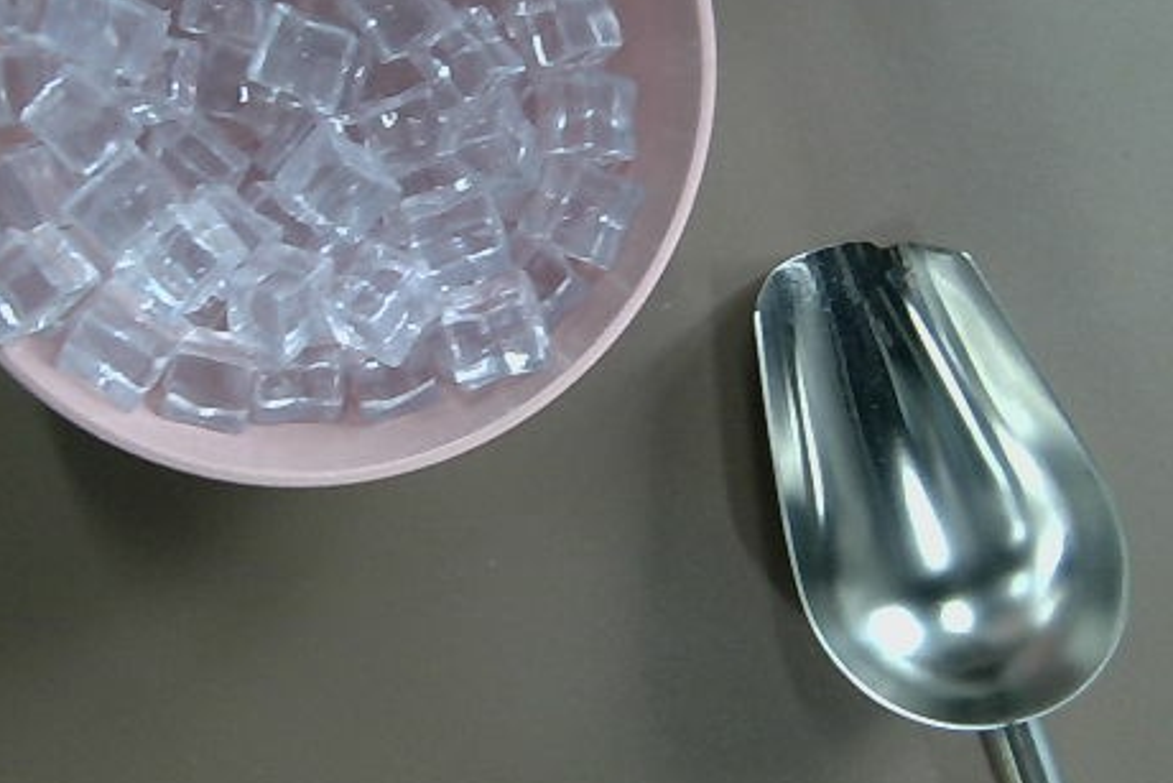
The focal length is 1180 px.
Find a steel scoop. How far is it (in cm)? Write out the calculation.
Position in the image: (947, 513)
Endpoints: (814, 626), (1120, 539)
Size in the image = sqrt((1120 - 814)^2 + (626 - 539)^2) = 318 px
Actual size ≈ 9.6 cm
Depth = focal length * actual size / size in the image = 1180 * 9.6 / 318 = 35.6 cm
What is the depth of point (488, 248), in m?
0.319
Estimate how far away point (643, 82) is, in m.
0.320
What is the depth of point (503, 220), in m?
0.322
